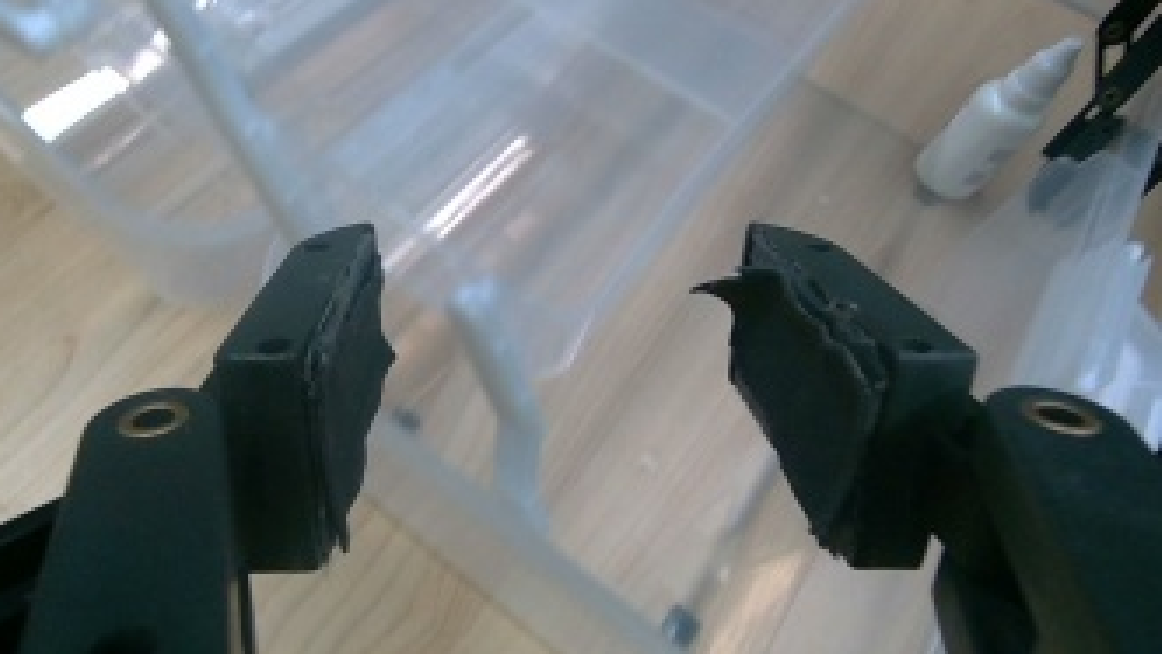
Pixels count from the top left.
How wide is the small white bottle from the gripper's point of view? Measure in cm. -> I'd say 2.9 centimeters.
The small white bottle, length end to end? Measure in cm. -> It's 8.5 centimeters long.
